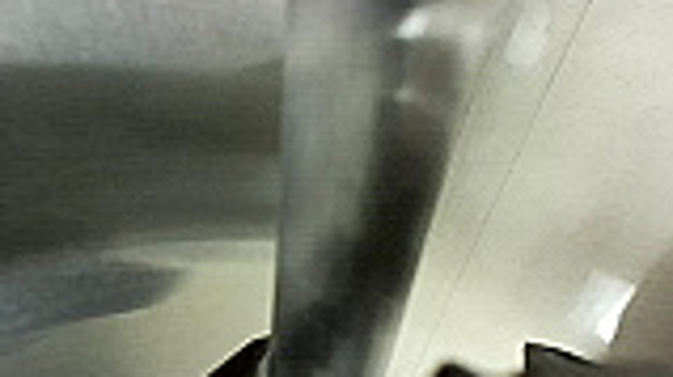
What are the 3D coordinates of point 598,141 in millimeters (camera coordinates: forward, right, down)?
(688, 479, -85)

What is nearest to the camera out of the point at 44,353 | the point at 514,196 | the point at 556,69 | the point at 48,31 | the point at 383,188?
the point at 383,188

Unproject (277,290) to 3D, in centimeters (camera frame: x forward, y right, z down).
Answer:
(9.8, -1.5, 2.6)

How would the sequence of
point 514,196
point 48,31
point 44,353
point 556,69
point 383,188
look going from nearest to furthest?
point 383,188, point 48,31, point 44,353, point 556,69, point 514,196

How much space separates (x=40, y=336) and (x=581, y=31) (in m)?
0.798

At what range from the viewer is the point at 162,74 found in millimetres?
133

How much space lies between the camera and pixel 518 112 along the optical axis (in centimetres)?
73.1

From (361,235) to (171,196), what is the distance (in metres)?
0.119

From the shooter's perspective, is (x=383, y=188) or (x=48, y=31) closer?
(x=383, y=188)

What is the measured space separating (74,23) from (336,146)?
0.274 feet

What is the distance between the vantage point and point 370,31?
8.6 centimetres

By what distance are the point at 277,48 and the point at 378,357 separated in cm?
12.5

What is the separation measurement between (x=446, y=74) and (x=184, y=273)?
16.2 cm

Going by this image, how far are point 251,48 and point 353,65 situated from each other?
8.0 centimetres

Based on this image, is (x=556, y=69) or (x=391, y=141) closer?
(x=391, y=141)

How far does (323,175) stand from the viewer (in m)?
0.089

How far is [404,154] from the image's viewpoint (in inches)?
3.86

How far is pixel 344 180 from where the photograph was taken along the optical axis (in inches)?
3.38

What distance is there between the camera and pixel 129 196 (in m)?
0.155

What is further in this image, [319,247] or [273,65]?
[273,65]

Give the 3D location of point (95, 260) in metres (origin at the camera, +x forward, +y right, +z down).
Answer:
(0.158, -0.099, 0.030)

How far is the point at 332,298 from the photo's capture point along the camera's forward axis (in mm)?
86

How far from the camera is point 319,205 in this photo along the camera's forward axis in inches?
3.47
